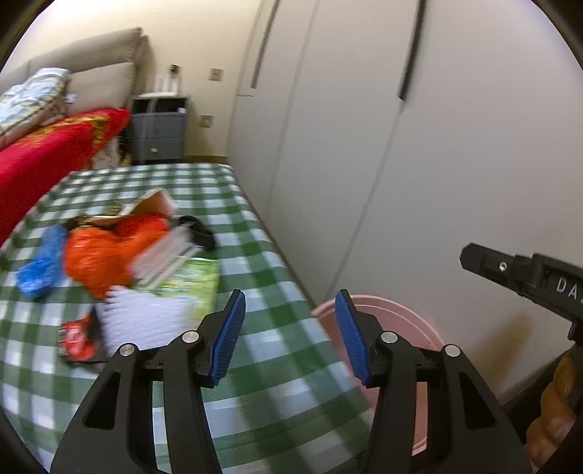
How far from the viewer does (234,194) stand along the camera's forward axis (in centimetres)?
43.8

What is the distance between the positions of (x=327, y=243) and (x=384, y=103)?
1.120ft

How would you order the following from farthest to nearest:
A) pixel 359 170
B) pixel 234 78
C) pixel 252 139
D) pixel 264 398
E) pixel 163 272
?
pixel 234 78, pixel 252 139, pixel 359 170, pixel 163 272, pixel 264 398

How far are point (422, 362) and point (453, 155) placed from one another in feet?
1.000

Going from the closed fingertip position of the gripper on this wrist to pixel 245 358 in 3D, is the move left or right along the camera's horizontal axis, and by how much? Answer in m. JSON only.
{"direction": "left", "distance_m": 0.041}

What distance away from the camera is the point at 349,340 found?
0.088 m

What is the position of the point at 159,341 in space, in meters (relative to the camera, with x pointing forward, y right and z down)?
(0.122, -0.091, 0.071)

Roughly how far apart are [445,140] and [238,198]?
378 millimetres

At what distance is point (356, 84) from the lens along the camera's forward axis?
387 millimetres

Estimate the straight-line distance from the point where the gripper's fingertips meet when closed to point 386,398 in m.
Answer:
0.089

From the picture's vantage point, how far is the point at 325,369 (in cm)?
18.0

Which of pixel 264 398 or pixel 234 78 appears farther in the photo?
pixel 234 78

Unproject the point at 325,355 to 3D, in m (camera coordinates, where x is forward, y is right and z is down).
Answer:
(0.193, 0.033, 0.113)

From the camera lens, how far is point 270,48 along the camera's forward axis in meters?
0.755

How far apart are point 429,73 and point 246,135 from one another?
98.6 cm

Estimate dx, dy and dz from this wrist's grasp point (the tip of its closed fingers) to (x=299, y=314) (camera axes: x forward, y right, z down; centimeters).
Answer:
(10.1, 0.8, 4.7)

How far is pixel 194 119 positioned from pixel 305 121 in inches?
43.19

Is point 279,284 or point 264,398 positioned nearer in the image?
point 264,398

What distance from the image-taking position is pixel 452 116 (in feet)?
0.752

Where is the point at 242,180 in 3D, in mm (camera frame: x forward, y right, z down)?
(1172, -270, -311)

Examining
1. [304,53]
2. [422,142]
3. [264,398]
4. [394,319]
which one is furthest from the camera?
[304,53]

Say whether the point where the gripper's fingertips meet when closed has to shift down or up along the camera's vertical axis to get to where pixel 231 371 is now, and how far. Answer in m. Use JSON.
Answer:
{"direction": "down", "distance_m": 0.079}

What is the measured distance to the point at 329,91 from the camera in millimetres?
467

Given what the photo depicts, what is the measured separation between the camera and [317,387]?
6.42 inches

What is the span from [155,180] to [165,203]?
222mm

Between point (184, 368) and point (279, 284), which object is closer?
point (184, 368)

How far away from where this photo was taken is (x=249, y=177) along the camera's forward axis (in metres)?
1.056
